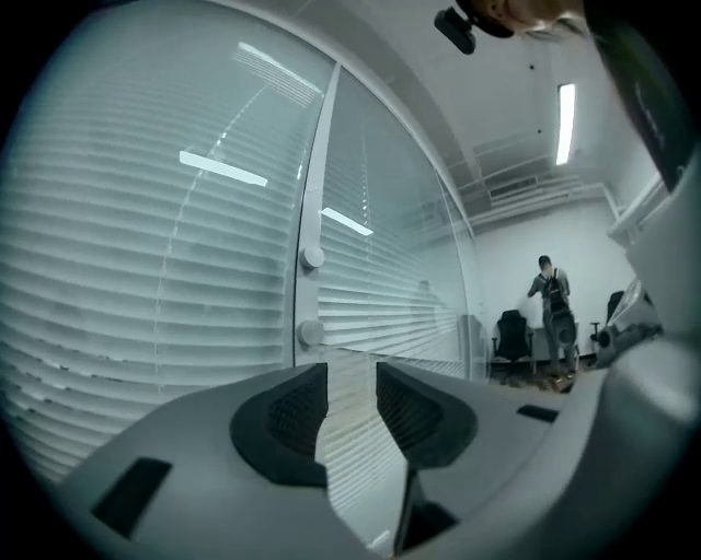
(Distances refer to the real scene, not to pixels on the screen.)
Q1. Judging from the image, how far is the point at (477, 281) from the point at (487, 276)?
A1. 1437 millimeters

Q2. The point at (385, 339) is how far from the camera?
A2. About 356 millimeters from the camera.

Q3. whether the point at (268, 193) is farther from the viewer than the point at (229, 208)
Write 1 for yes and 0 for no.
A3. 1

